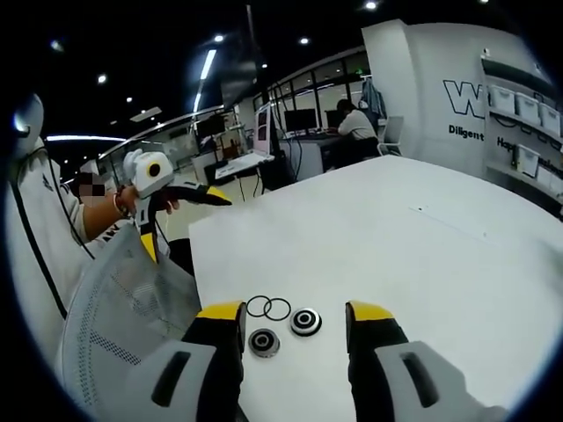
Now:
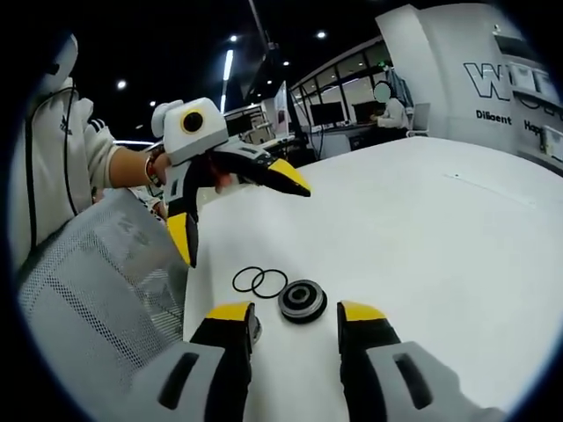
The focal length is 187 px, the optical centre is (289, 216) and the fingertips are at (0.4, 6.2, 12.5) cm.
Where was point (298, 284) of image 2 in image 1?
[302, 311]
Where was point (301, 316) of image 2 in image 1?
[307, 332]
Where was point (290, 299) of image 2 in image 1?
[299, 321]
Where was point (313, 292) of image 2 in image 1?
[313, 316]
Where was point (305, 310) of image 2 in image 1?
[310, 328]
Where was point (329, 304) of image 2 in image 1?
[325, 322]
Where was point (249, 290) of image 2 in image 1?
[262, 315]
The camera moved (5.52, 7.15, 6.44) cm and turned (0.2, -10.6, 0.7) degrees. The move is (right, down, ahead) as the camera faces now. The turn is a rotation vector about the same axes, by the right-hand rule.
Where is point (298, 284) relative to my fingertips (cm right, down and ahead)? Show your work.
Match in image 1: (302, 311)
Lens distortion: small
Corrected for the turn = (302, 311) rotated by (-0.2, 10.6, -0.7) degrees = (339, 314)
Parallax in x = 339 - 298 = 41 px
Pixels from centre = 339 - 289 = 50 px
Depth = (focal length * move right - pixels from centre * move ahead) / parallax = (187 * 5.52 - 50 * 6.44) / 41 = (1032.24 - 322) / 41 = 710.24 / 41 = 17.3 cm
Right of the camera: about 0.9 cm
Down from the camera: about 6.6 cm
From the fingertips = (right, down, depth) - fingertips = (0.9, 6.6, 17.3) - (0.4, 6.2, 12.5) = (0.5, 0.4, 4.8) cm
Between the fingers? no
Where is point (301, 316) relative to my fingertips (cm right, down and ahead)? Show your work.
Match in image 1: (307, 332)
Lens distortion: too large to triangulate
Estimated depth: about 14.0 cm
Right of the camera: about 1.0 cm
Down from the camera: about 8.4 cm
From the fingertips = (right, down, depth) - fingertips = (1.0, 8.4, 14.0) - (0.4, 6.2, 12.5) = (0.6, 2.2, 1.5) cm
Between the fingers? no
